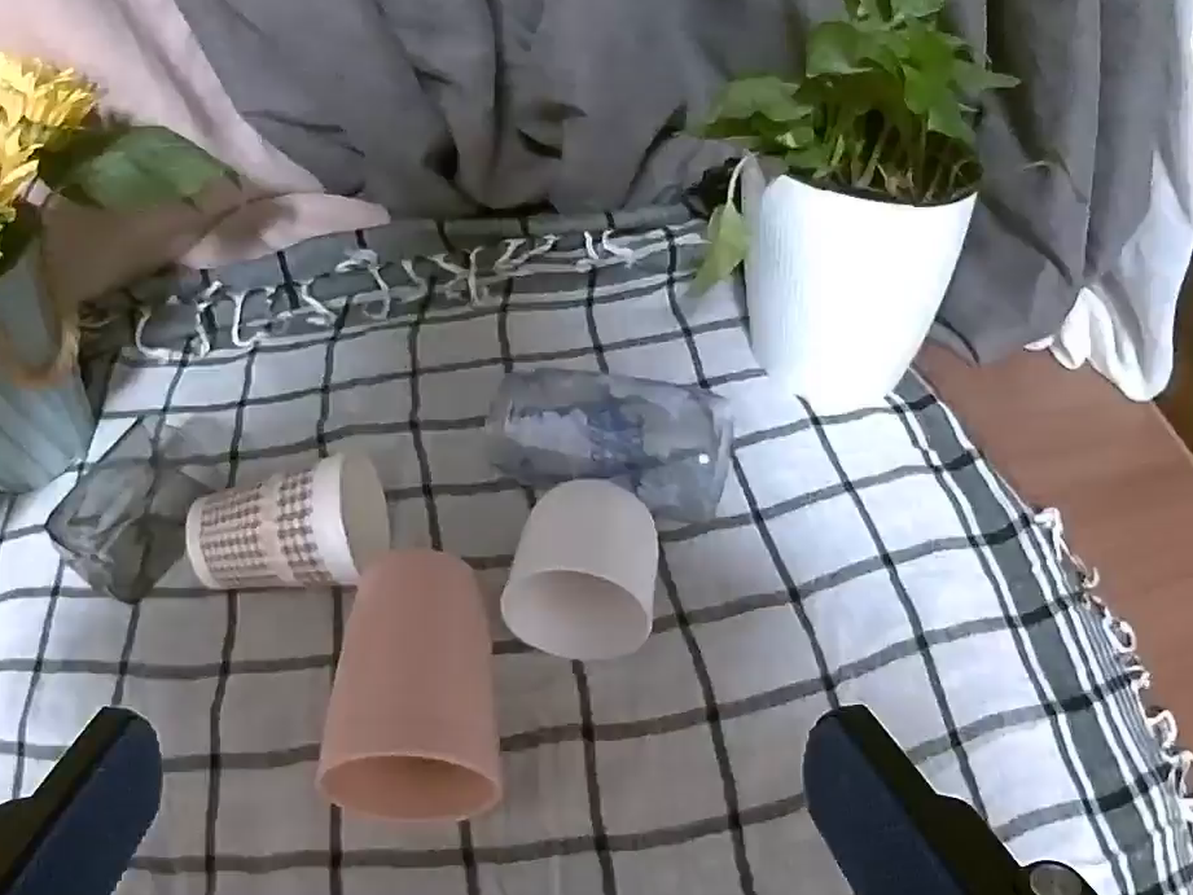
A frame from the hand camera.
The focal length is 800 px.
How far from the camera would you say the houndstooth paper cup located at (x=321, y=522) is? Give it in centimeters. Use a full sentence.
The camera is separated from the houndstooth paper cup located at (x=321, y=522) by 36.9 cm.
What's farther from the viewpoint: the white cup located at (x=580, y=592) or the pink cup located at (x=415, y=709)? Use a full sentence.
Measured from the camera, the farther of the white cup located at (x=580, y=592) and the pink cup located at (x=415, y=709) is the white cup.
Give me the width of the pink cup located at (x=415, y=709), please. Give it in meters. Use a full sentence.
The true width of the pink cup located at (x=415, y=709) is 0.064 m.
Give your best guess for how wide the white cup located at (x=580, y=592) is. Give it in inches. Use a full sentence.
The width of the white cup located at (x=580, y=592) is 2.5 in.
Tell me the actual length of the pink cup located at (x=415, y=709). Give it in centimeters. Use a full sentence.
The longest measurement of the pink cup located at (x=415, y=709) is around 11.9 cm.
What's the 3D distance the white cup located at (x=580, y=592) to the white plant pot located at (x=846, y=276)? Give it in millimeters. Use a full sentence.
The 3D distance between the white cup located at (x=580, y=592) and the white plant pot located at (x=846, y=276) comes to 221 mm.
